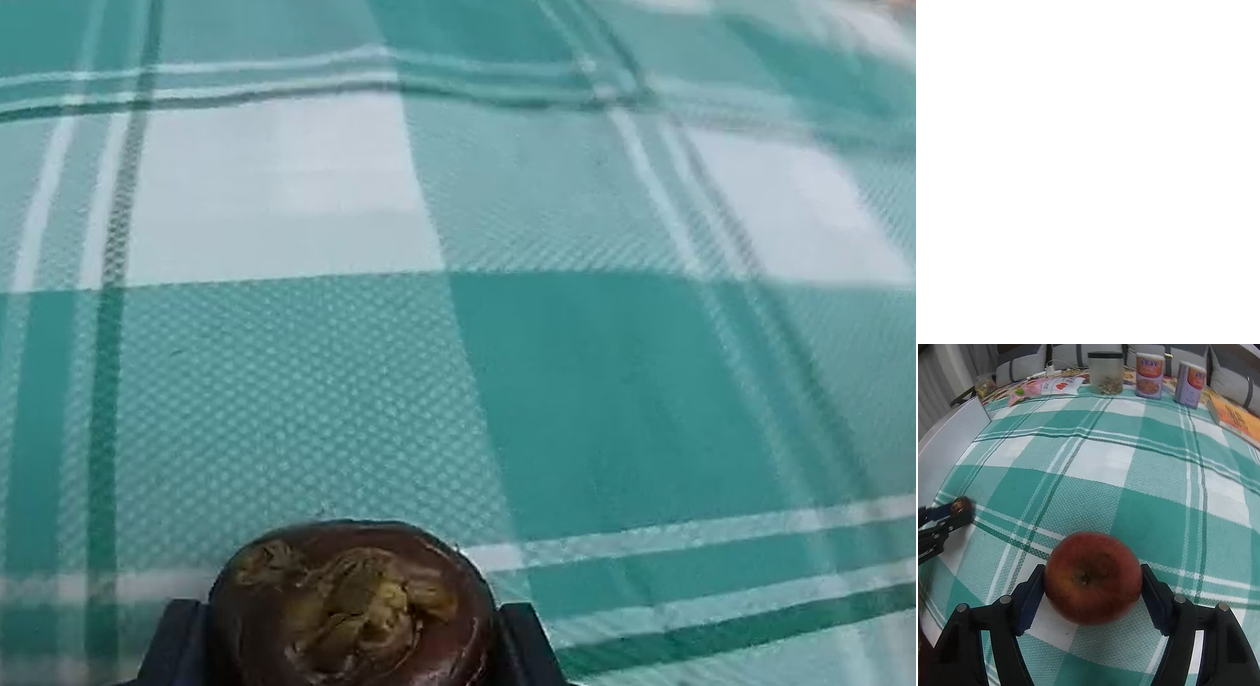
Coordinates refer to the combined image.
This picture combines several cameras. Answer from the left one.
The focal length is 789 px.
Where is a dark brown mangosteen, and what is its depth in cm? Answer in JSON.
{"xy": [353, 677], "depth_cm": 10.8}
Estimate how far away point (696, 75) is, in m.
0.26
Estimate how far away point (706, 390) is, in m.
0.17
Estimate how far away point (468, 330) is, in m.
0.18
